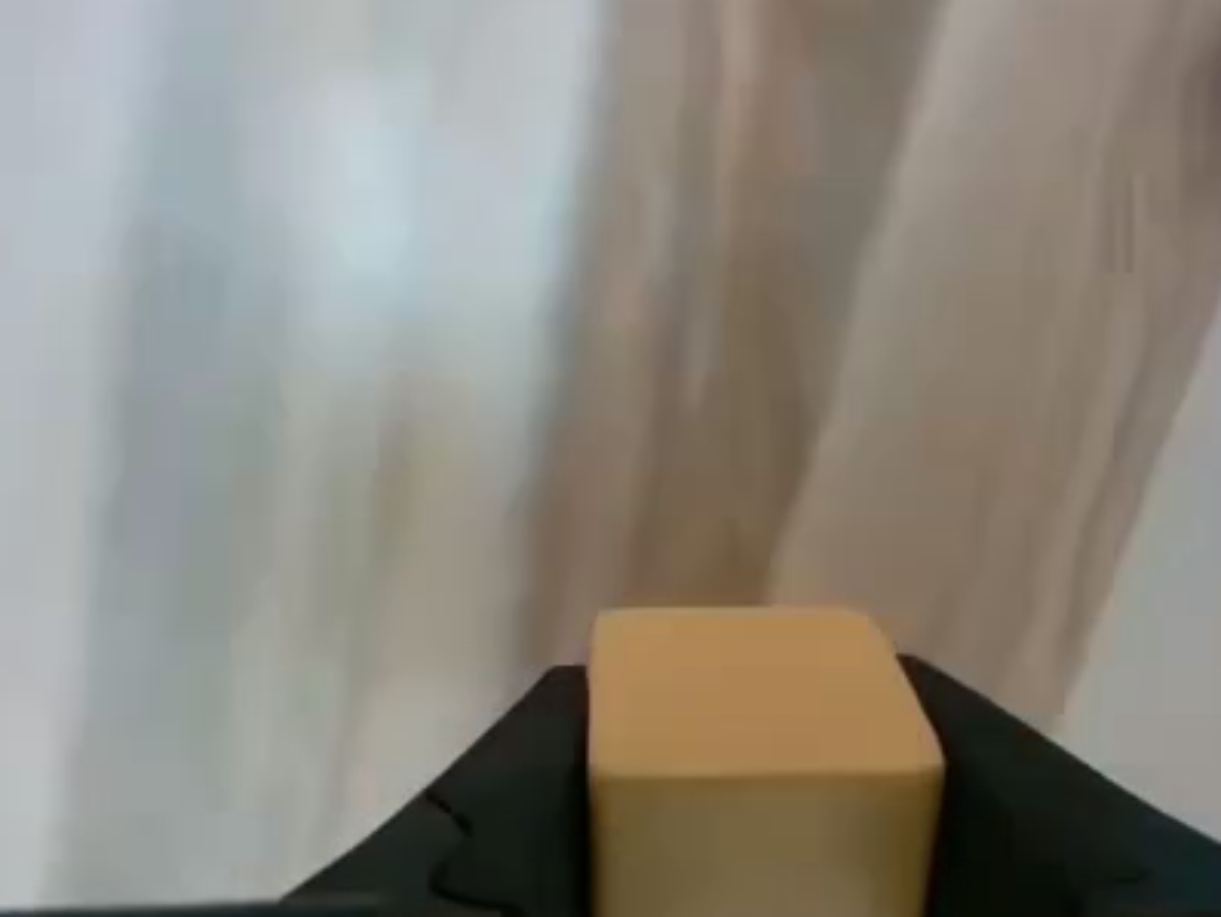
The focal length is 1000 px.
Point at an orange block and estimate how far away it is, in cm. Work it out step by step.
Pixel: (750, 783)
Edge pixels: (595, 843), (932, 846)
Size in pixels = sqrt((932 - 595)^2 + (846 - 843)^2) = 337 px
Actual size ≈ 2.8 cm
Depth = focal length * actual size / size in pixels = 1000 * 2.8 / 337 = 8.3 cm
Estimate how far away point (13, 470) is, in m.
0.128
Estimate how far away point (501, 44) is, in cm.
11.6
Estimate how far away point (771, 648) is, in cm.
9.3
